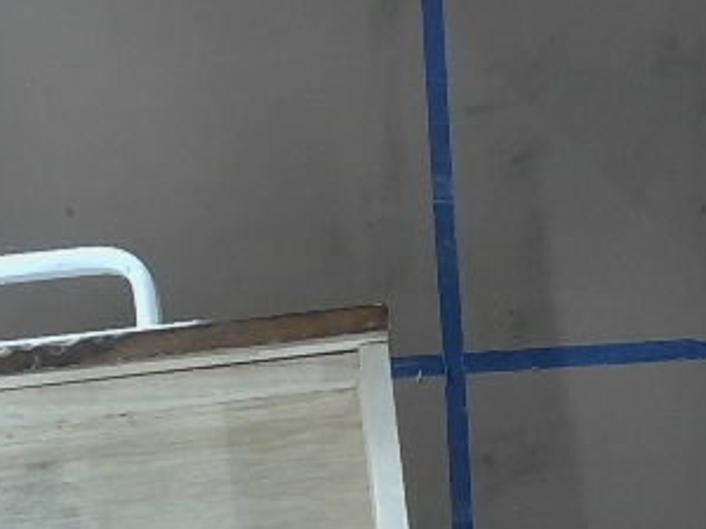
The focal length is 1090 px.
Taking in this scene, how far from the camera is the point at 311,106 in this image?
0.522 m

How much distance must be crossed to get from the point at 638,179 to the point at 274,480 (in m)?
0.240

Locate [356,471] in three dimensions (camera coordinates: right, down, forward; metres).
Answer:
(0.001, 0.076, 0.396)

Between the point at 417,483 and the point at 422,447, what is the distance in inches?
0.66

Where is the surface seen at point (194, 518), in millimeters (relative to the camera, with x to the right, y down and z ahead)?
(-58, 92, 391)

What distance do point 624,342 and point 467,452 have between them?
0.092 meters

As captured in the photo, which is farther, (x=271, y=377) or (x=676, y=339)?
(x=676, y=339)

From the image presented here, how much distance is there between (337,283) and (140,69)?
135mm

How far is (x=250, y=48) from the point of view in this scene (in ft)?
1.716

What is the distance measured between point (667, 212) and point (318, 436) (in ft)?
0.729

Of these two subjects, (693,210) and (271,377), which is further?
(693,210)

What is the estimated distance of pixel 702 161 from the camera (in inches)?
20.66

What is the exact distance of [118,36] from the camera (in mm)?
522

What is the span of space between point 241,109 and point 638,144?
18.8cm

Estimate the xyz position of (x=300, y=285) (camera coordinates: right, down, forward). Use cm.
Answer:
(-2.5, 1.0, 51.5)

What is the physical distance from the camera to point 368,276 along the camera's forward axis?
516mm

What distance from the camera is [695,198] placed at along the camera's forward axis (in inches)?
20.60

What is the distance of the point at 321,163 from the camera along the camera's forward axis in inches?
20.46

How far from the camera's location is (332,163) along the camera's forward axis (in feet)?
1.705

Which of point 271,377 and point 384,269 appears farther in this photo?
point 384,269

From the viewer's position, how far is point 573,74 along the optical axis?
52.6cm
